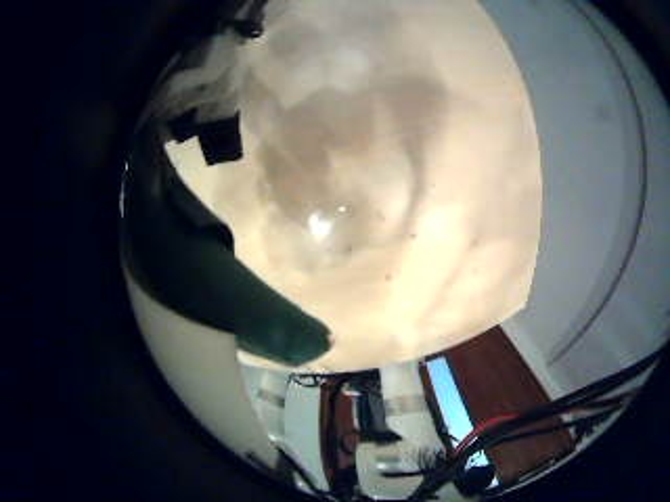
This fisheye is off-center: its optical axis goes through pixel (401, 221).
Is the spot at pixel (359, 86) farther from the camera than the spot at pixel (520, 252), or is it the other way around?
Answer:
Between the spot at pixel (359, 86) and the spot at pixel (520, 252), the one lying at greater depth is the spot at pixel (520, 252).
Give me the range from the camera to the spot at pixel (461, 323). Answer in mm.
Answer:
The spot at pixel (461, 323) appears at a camera distance of 251 mm.
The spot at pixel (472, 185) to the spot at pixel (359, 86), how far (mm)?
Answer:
The 3D distance between the spot at pixel (472, 185) and the spot at pixel (359, 86) comes to 158 mm.
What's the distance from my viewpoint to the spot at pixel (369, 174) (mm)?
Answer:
The spot at pixel (369, 174) lies at roughly 148 mm from the camera.
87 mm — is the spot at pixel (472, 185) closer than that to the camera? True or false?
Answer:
false
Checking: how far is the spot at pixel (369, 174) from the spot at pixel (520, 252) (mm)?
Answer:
The segment joining the spot at pixel (369, 174) and the spot at pixel (520, 252) has a length of 256 mm.
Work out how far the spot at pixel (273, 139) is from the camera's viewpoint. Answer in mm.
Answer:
The camera's distance to the spot at pixel (273, 139) comes out to 119 mm.
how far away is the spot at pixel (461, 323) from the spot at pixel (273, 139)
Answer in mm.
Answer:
The spot at pixel (461, 323) lies at a distance from the spot at pixel (273, 139) of about 390 mm.
